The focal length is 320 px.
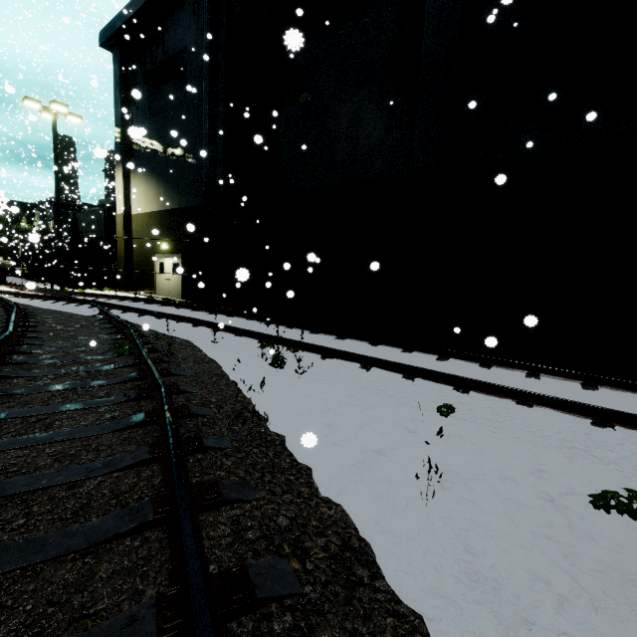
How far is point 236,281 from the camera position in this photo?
15.0m

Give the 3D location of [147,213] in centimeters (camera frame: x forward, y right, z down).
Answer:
(1948, -1044, -642)

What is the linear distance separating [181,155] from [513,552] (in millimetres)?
19893

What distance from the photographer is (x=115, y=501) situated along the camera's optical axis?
2.29 meters

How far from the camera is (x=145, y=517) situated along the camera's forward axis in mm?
2061

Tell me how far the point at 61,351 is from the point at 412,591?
6.80 metres

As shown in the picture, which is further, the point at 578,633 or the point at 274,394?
the point at 274,394

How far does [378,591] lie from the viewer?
1.82 metres

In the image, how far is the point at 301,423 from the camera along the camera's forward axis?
3867 millimetres

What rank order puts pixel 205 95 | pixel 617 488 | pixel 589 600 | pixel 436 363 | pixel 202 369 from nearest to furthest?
pixel 589 600 → pixel 617 488 → pixel 202 369 → pixel 436 363 → pixel 205 95

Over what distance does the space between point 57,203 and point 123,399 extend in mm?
20046

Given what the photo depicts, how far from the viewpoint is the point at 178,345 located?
7.14 m

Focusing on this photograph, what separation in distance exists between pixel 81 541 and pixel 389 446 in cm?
268

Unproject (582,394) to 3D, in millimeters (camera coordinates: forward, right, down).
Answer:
(5254, 4359, 1256)

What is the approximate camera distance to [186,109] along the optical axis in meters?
16.4

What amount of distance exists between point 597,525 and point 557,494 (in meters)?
0.34

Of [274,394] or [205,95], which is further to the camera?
[205,95]

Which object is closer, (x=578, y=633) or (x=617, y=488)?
(x=578, y=633)

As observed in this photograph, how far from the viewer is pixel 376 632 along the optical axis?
5.20 ft

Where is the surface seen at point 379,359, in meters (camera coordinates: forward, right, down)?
(5.99, 1.15, 0.78)

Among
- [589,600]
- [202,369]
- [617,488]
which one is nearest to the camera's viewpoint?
[589,600]

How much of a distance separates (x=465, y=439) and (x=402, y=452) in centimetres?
92

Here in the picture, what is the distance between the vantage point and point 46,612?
154cm
